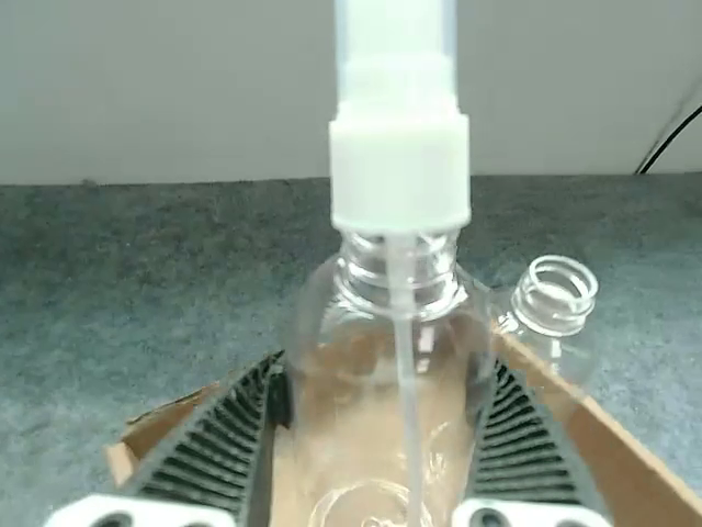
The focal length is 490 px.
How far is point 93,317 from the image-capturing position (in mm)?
243

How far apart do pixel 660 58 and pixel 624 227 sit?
12.2 cm

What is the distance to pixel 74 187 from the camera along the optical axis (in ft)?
1.04

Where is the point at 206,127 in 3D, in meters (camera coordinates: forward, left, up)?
(0.314, 0.099, 0.086)

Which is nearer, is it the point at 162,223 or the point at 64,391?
the point at 64,391

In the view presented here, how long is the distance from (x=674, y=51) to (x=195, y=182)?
34.5 centimetres

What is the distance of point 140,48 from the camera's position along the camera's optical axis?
0.904 feet

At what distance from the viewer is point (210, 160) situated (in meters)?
0.33

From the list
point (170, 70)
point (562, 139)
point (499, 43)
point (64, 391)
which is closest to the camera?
point (64, 391)

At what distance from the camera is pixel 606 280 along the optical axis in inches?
12.10

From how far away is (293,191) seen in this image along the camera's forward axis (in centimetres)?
34.0

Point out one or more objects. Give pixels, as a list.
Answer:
- clear bottle (378, 362)
- capless bottle (553, 302)

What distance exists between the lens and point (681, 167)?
0.42 m

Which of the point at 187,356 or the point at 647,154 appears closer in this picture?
the point at 187,356

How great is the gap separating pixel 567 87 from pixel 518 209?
3.59 inches

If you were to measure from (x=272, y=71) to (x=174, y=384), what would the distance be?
0.619 feet

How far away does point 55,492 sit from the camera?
18.3 cm

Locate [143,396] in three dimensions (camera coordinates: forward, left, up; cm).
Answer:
(21.6, 9.6, -5.8)
